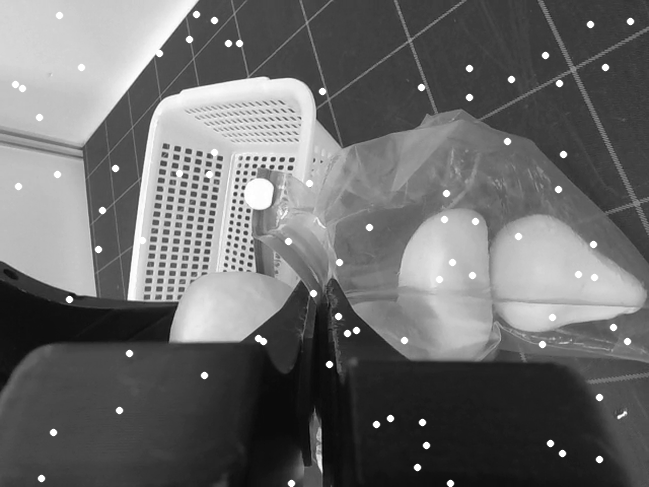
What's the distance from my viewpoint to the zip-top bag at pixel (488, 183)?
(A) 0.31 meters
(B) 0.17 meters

A

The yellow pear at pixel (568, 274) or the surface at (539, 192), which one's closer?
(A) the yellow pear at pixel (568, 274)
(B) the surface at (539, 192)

A

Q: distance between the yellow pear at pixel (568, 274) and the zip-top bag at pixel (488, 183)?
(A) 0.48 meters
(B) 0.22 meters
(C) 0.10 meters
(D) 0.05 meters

C

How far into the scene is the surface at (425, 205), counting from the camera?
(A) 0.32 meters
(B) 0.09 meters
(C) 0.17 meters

A

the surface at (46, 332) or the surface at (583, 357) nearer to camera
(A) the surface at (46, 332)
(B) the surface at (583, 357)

A

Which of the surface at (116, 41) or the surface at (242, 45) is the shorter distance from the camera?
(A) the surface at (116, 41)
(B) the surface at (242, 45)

B

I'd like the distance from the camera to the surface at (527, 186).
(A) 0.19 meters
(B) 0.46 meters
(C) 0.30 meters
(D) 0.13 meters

C

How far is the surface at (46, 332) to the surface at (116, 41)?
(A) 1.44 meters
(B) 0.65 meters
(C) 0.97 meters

B

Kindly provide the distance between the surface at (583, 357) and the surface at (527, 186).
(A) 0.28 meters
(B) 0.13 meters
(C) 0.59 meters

B

